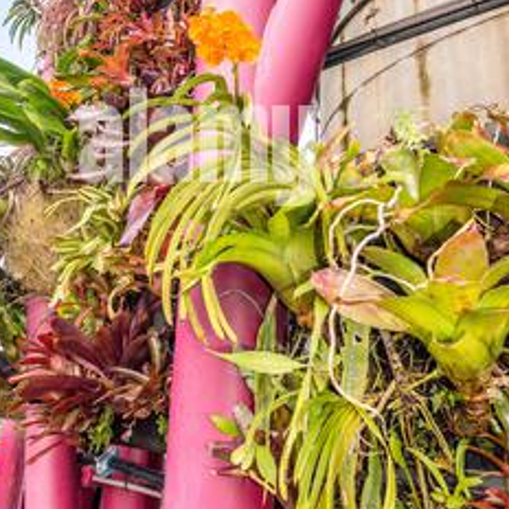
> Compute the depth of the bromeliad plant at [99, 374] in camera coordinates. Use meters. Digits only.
1.78
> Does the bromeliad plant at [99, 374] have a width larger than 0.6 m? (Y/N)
N.
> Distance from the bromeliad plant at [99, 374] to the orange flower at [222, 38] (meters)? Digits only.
0.87
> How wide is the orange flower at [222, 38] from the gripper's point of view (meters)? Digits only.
0.12
